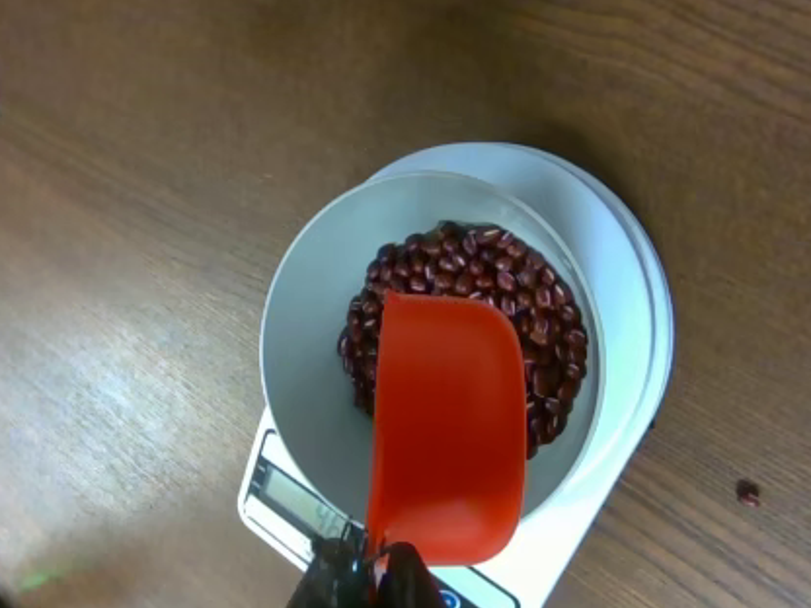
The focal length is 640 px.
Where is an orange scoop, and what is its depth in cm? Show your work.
Location: (451, 392)
Edge pixels: (441, 564), (458, 298)
Size in pixels = √((458 − 441)² + (564 − 298)²) = 267 px
Actual size ≈ 4.7 cm
Depth = focal length × actual size / size in pixels = 640 × 4.7 / 267 = 11.3 cm
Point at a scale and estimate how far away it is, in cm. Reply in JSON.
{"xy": [494, 593], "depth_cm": 26.1}
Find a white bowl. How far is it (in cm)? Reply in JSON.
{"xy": [394, 207], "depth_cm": 22.1}
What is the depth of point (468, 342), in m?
0.11
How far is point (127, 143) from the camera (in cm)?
37.6
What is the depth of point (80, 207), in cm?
39.9
